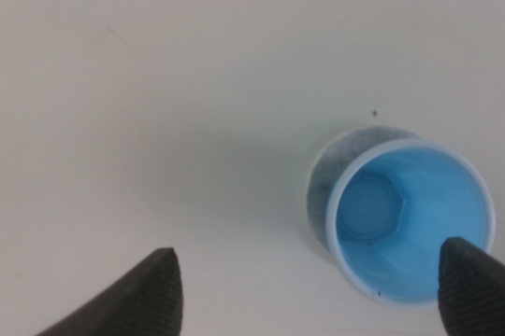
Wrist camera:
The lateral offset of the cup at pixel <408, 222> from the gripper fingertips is 6.3 centimeters right.
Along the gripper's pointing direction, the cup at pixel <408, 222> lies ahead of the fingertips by 12.8 centimeters.
